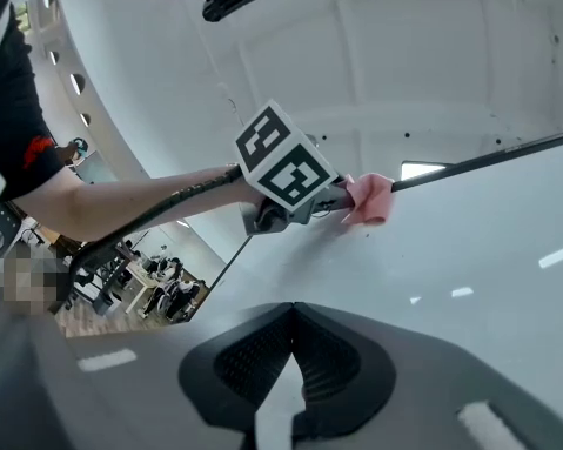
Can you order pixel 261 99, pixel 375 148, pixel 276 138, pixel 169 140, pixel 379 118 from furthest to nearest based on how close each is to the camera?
pixel 169 140, pixel 261 99, pixel 375 148, pixel 379 118, pixel 276 138

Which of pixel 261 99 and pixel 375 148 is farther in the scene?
pixel 261 99

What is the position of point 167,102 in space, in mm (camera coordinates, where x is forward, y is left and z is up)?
(2400, 1990, 2058)

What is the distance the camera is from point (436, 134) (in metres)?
1.396

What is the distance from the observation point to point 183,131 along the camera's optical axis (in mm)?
2818

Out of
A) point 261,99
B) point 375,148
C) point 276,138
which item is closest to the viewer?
point 276,138

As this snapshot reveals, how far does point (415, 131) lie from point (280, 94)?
176.5cm

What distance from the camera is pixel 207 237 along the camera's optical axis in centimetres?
371.1

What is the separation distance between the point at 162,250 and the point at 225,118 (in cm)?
630.4

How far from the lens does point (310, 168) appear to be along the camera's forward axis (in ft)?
0.529

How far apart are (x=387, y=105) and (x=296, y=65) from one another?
1172mm

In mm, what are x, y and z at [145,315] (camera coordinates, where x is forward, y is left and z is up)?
(3051, 2871, -1908)

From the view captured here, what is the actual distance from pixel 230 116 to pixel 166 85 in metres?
1.282

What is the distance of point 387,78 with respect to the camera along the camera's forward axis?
131.2cm

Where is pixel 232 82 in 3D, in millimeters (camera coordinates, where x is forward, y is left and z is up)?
(2239, 792, 2167)

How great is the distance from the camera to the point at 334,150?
2.259 metres

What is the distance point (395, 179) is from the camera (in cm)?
204.5

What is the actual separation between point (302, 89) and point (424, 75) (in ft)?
4.613

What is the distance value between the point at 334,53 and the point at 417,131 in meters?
1.259

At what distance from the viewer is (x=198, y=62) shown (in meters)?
2.164

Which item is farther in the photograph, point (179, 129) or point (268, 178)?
point (179, 129)

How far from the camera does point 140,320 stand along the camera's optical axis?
2865 mm

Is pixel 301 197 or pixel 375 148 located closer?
pixel 301 197
